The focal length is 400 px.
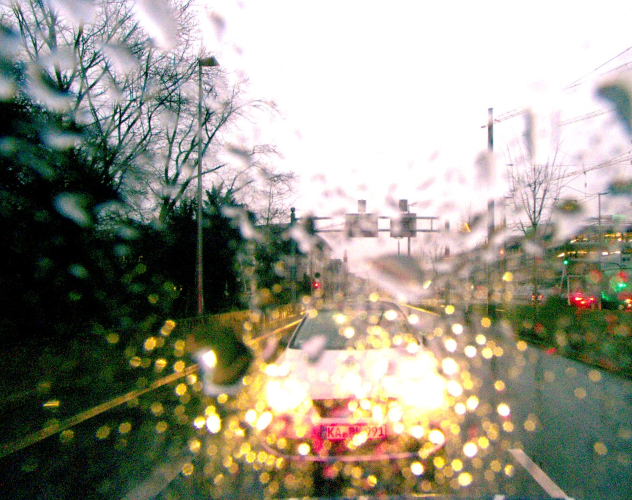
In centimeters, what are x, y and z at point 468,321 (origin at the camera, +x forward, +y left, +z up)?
(1798, -730, -337)

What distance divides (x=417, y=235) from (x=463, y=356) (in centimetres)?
2004

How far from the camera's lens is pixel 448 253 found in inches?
1093

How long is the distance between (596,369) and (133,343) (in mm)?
9088

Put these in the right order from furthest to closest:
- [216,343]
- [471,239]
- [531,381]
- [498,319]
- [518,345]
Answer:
[471,239]
[498,319]
[216,343]
[518,345]
[531,381]

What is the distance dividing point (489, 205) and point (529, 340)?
9.34m

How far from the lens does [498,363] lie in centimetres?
823

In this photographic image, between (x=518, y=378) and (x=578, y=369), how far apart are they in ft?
5.39

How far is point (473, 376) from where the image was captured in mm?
7135

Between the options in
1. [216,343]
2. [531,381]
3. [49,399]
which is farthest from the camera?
[216,343]

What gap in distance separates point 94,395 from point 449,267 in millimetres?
24703

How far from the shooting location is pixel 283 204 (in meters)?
32.3

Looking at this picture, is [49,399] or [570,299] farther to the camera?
[570,299]

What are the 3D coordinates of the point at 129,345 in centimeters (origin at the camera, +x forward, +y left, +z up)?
(815, 355, -189)

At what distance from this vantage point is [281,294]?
1355 inches

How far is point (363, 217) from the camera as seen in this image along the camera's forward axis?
95.9 ft

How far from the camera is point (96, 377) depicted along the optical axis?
7155 millimetres

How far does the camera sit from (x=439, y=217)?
2820 cm

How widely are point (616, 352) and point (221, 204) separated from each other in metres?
25.2

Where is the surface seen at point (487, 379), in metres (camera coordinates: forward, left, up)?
(6.86, -3.21, -2.38)

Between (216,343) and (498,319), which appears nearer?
(216,343)

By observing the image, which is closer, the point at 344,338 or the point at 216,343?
the point at 344,338

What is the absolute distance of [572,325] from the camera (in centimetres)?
1429
